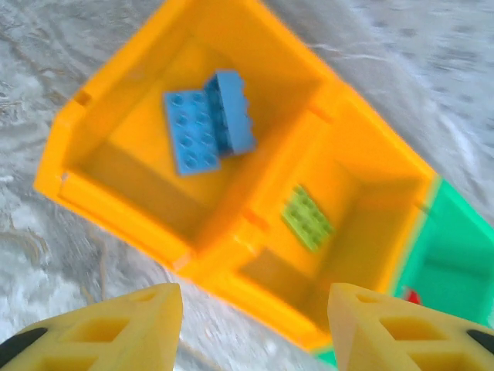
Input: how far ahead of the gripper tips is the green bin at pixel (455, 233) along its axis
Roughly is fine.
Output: 7 inches.
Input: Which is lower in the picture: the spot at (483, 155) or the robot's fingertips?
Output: The robot's fingertips.
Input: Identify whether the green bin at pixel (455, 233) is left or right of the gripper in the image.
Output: Right.
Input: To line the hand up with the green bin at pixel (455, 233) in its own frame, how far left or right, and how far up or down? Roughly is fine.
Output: Right: 8 inches and down: 4 inches.
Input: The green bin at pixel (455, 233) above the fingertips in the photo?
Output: Yes.
